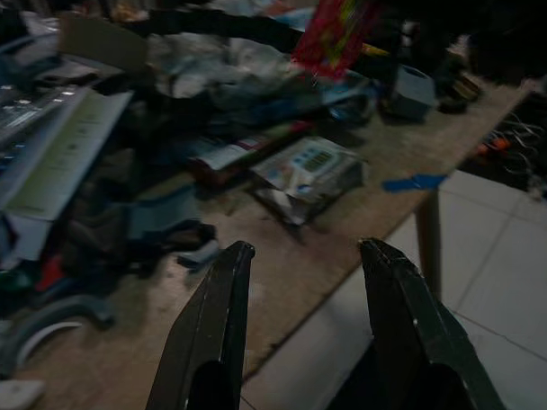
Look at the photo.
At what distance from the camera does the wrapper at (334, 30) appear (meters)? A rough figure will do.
0.26 m.

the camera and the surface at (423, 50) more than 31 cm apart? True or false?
True.

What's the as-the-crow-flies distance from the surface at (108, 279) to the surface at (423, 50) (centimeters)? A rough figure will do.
46 cm.

